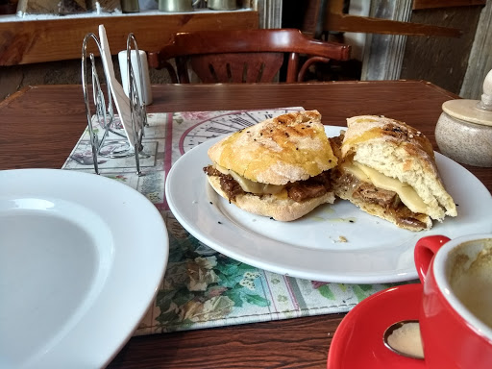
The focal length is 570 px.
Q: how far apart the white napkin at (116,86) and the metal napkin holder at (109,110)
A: 9.4 cm
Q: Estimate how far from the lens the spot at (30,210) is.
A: 43.2 cm
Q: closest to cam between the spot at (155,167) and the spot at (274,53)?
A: The spot at (155,167)
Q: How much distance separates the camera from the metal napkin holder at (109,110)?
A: 61.3 cm
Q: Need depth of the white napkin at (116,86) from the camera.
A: 52.3 cm
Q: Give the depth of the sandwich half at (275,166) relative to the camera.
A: 44.5 cm
